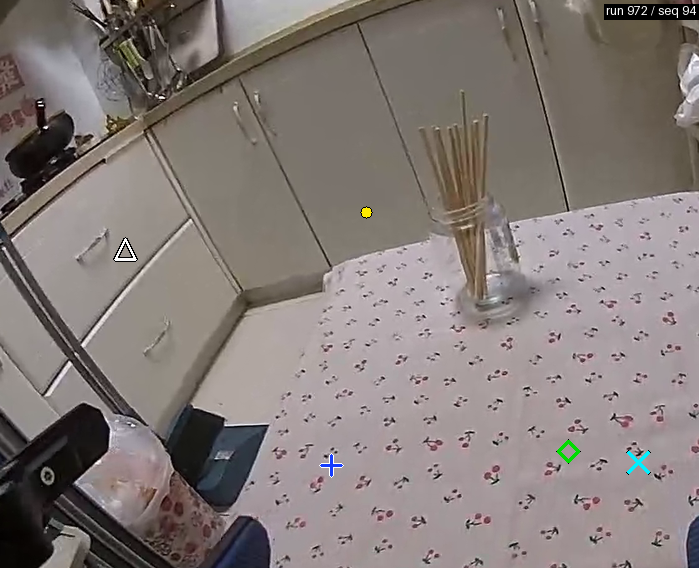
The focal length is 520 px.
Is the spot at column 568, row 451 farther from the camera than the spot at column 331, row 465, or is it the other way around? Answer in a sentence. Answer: The spot at column 331, row 465 is further.
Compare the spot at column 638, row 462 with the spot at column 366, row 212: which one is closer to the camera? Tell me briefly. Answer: Going with the spot at column 638, row 462.
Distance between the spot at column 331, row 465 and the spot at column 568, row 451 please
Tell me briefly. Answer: Around 0.21m, point to point.
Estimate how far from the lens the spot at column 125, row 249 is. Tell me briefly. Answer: Approximately 1.39m.
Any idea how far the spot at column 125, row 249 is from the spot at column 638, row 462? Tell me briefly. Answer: Somewhere around 1.40m.
